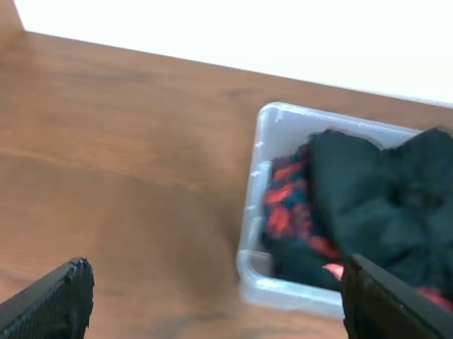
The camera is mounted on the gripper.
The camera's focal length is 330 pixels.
TCP to the green cloth @ (417, 212) along tool axis ... 25.8 centimeters
the green cloth @ (417, 212) side relative to gripper (left/right) ... right
